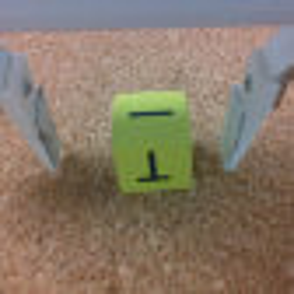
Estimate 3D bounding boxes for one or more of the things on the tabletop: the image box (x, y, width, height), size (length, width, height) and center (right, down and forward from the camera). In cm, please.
1. yellow-green cube: [112, 91, 80, 101]; [3.4, 3.2, 3.5]; [0.3, -0.2, 17.5] cm

